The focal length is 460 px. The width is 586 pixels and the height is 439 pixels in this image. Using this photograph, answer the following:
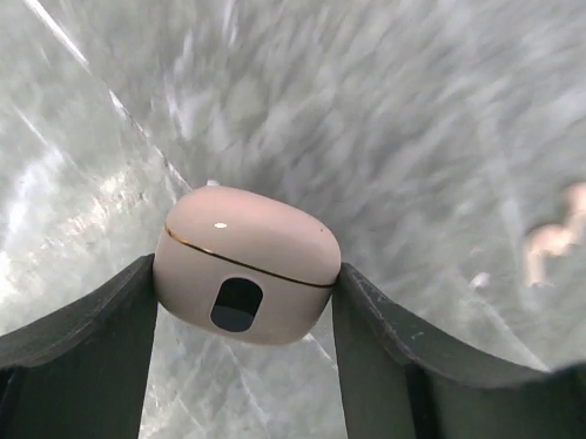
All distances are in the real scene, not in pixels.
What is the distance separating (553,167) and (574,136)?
0.064ft

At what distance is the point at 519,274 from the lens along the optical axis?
242mm

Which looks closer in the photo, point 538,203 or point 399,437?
point 399,437

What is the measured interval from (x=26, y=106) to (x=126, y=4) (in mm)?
63

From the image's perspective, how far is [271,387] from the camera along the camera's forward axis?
222 millimetres

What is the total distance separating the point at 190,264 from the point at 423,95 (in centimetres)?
15.5

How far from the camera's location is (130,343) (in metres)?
0.11

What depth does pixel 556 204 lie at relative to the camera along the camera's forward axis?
24.3 cm

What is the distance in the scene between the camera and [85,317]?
9.3cm

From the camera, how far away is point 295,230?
0.416 feet

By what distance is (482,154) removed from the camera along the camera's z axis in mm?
234

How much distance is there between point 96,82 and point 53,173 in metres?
0.04

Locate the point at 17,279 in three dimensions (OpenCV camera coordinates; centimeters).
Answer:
(-12.3, 2.7, 19.7)

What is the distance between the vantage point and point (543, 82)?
23.8cm

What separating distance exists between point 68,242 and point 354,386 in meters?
0.15

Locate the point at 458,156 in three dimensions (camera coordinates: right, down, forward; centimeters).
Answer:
(8.2, -3.1, 23.2)

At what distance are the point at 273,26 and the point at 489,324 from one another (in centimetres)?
18.3

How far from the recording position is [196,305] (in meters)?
0.13

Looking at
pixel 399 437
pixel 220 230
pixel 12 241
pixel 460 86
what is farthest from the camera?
pixel 460 86

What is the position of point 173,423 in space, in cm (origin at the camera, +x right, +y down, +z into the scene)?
(-5.7, 9.6, 21.4)

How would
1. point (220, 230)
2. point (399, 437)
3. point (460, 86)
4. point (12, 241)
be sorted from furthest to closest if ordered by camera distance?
point (460, 86) > point (12, 241) > point (220, 230) > point (399, 437)

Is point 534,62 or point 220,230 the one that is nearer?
point 220,230

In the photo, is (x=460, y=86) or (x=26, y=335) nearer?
(x=26, y=335)
